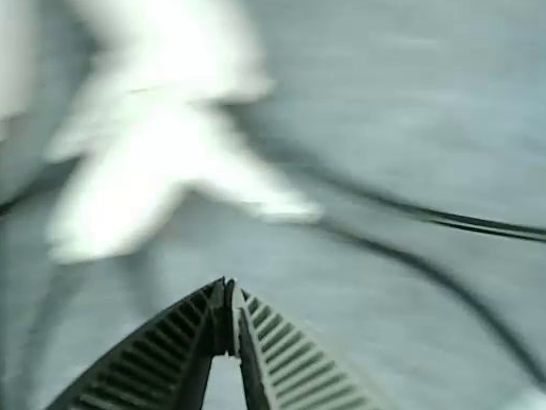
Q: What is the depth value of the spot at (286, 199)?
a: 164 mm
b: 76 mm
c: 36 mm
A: a
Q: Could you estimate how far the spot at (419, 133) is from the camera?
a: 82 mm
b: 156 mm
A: b
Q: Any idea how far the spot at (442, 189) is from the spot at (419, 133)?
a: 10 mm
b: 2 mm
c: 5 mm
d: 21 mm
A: d
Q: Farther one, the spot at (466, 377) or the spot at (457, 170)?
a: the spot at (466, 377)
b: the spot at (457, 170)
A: a
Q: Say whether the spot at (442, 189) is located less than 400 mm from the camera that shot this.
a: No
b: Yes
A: b
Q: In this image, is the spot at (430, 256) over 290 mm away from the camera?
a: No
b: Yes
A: a
